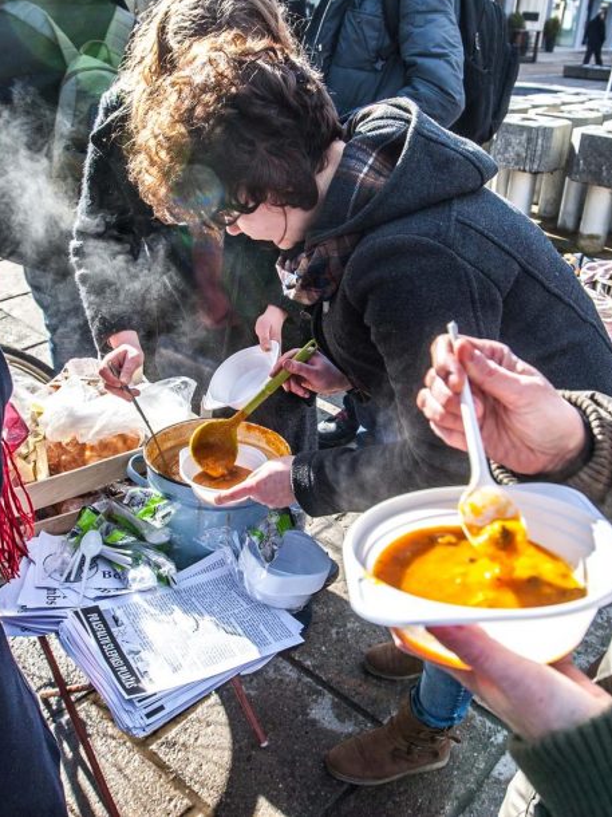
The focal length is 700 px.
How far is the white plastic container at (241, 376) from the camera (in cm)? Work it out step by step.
Edges: (274, 341), (207, 410)
Physical size ≈ 33.3 cm
Size in pixels = √((274 − 207)² + (410 − 341)²) = 96 px
Depth = focal length × physical size / size in pixels = 700 × 33.3 / 96 = 242.8 cm
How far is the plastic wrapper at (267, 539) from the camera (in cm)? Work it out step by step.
Edges: (253, 548), (292, 512)
Physical size ≈ 15.7 cm
Size in pixels = √((292 − 253)² + (548 − 512)²) = 53 px
Depth = focal length × physical size / size in pixels = 700 × 15.7 / 53 = 207.4 cm
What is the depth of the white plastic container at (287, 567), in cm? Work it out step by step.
Edges: (238, 569), (337, 569)
Physical size ≈ 27.5 cm
Size in pixels = 337 − 238 = 99 px
Depth = focal length × physical size / size in pixels = 700 × 27.5 / 99 = 194.4 cm
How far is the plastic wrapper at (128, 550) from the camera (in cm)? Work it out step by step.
Edges: (66, 573), (175, 573)
Physical size ≈ 31.4 cm
Size in pixels = 175 − 66 = 109 px
Depth = focal length × physical size / size in pixels = 700 × 31.4 / 109 = 201.7 cm
